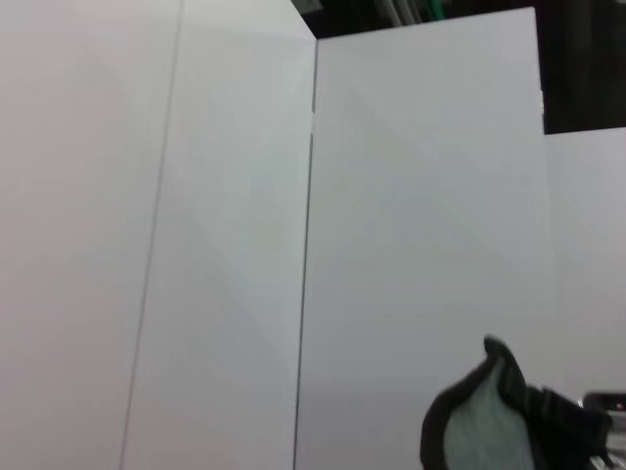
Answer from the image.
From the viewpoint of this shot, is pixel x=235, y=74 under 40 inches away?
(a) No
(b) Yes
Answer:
(b) Yes
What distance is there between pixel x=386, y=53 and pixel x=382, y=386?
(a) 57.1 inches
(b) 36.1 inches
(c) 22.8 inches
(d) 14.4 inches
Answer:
(c) 22.8 inches
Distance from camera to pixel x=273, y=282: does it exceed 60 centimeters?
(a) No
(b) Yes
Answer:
(b) Yes
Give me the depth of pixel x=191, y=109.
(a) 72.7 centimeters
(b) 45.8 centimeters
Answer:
(a) 72.7 centimeters
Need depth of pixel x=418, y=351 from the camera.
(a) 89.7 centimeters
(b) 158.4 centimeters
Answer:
(a) 89.7 centimeters
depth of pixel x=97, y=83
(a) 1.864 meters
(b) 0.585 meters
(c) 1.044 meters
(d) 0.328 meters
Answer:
(b) 0.585 meters
